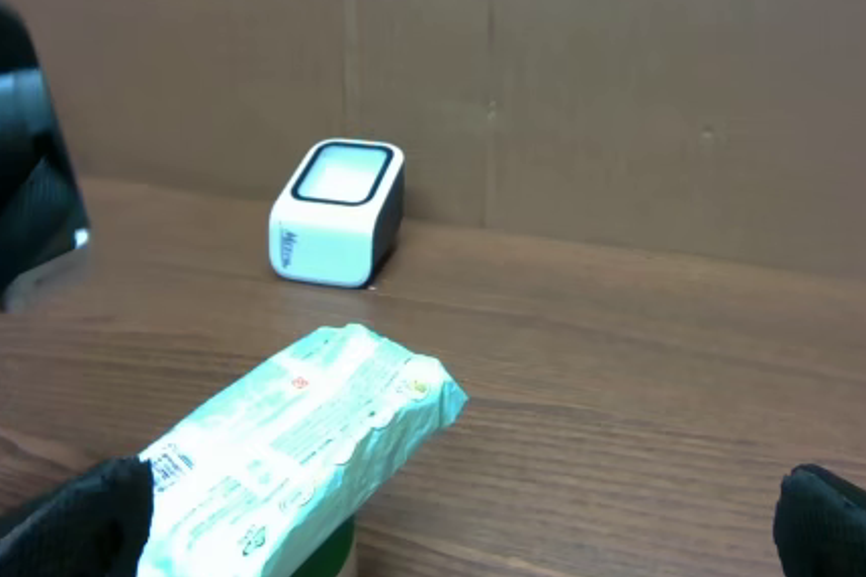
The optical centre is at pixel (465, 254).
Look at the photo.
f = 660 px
Using camera axes x right, y down, z forward, what displacement in centimetres would take the gripper's fingertips to the barcode?
(-8.9, 2.8, 10.3)

Report the vector from the camera to the pale blue packet as three numbers in centimetres, with axes x right, y down, z forward.
(-5.9, 6.3, 20.0)

